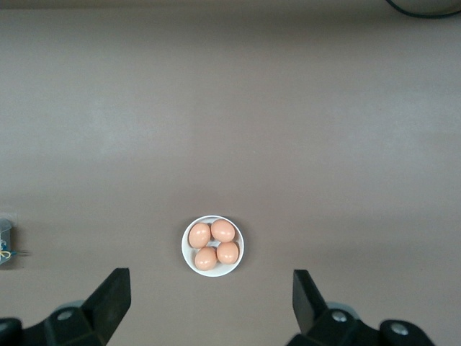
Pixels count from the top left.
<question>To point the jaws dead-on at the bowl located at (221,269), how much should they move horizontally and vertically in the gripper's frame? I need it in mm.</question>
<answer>7 millimeters to the left / 167 millimeters down</answer>
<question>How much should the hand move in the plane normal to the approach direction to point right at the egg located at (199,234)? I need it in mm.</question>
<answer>48 millimeters to the left / 95 millimeters down</answer>
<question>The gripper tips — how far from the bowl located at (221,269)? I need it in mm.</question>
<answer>392 millimeters</answer>
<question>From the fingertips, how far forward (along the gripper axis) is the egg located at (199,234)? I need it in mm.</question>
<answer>352 millimeters</answer>
